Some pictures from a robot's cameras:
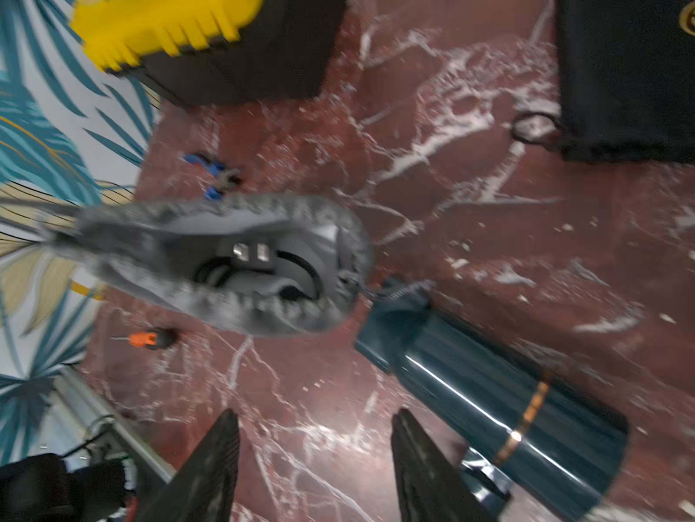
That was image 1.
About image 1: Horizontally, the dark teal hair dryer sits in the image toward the right.
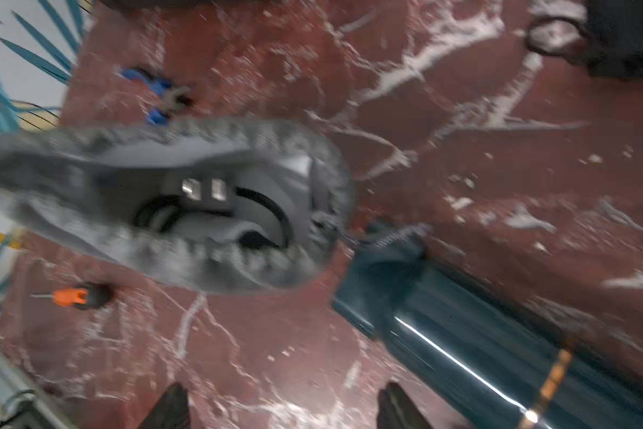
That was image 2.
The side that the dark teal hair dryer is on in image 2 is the right.
